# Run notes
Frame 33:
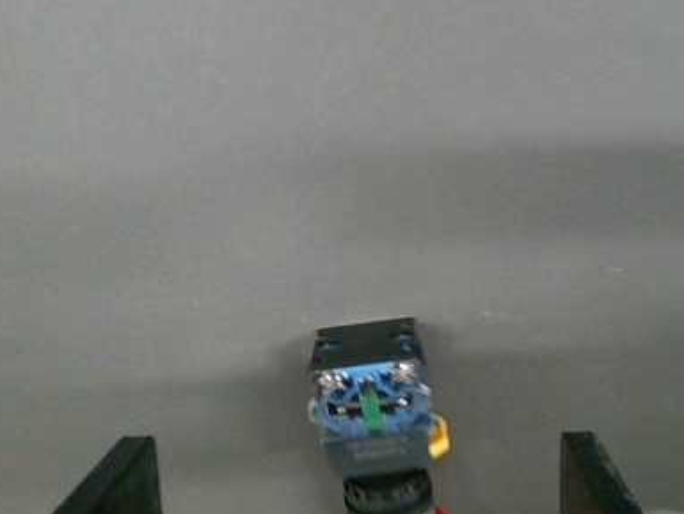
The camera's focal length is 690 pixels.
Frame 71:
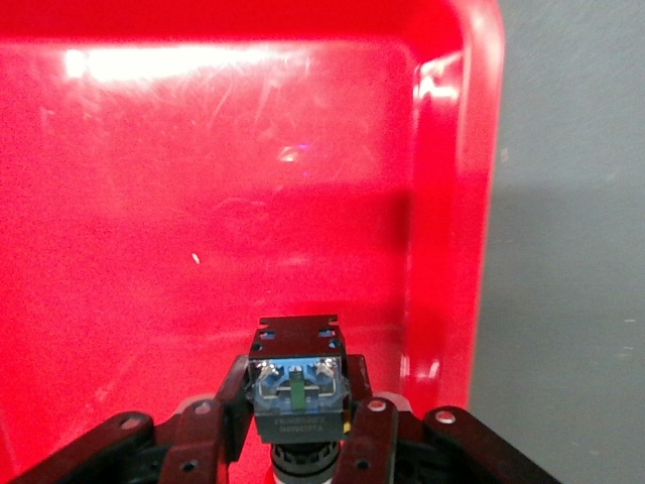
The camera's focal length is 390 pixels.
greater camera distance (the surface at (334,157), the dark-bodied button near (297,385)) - the surface at (334,157)
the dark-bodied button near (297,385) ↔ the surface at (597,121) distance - 172 mm
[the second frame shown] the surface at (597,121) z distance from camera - 173 mm
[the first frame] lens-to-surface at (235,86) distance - 211 mm
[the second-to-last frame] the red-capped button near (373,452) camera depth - 215 mm
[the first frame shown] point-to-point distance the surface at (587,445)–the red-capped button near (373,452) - 88 mm
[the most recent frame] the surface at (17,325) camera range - 189 mm
